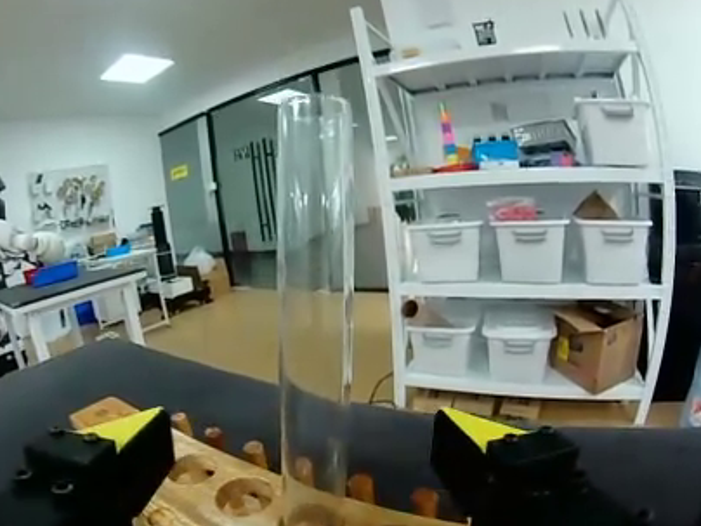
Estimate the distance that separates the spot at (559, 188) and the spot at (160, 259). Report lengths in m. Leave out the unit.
3.49

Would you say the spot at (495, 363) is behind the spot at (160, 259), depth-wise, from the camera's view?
Nope.

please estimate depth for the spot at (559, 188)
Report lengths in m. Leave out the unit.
1.49

